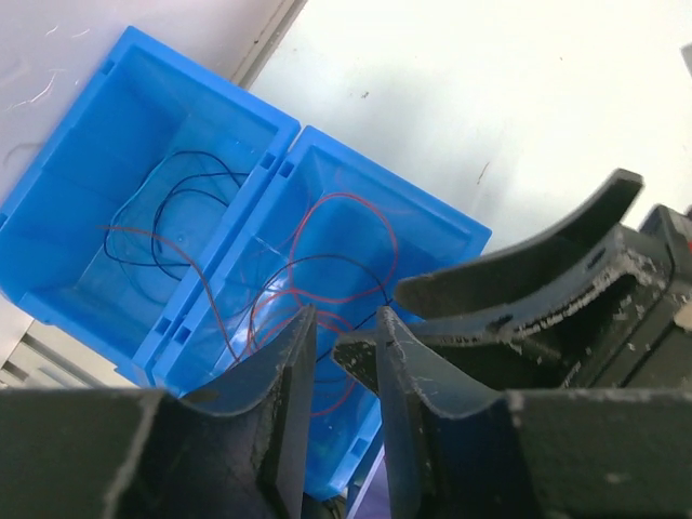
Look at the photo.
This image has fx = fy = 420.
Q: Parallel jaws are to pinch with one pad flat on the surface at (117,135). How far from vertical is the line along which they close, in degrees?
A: 89
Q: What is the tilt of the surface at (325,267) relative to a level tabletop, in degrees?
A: 0
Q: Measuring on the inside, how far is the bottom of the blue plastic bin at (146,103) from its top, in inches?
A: 4.3
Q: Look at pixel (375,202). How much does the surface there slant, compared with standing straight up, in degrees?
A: 3
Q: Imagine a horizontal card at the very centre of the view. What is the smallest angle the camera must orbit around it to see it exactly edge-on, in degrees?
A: 84
